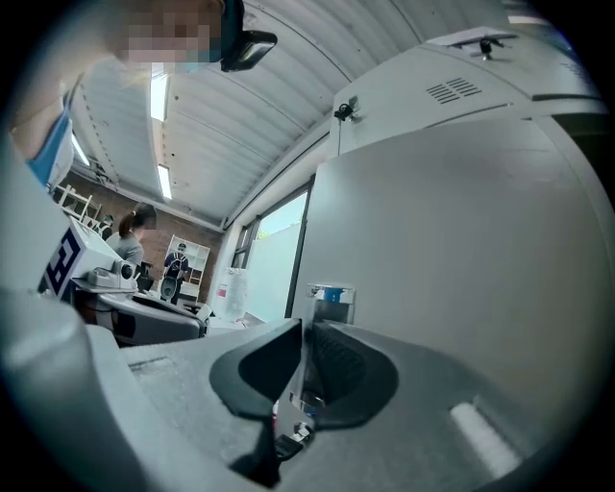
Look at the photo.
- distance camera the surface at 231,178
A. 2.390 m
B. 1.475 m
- A.
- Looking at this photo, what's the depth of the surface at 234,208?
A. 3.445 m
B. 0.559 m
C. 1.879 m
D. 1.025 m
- A.
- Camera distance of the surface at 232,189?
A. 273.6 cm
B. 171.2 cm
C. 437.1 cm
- A.
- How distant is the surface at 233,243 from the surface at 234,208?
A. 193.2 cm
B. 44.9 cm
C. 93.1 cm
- C.
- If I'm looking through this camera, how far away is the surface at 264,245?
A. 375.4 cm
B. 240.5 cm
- B.
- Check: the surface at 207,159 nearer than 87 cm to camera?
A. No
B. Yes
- A.
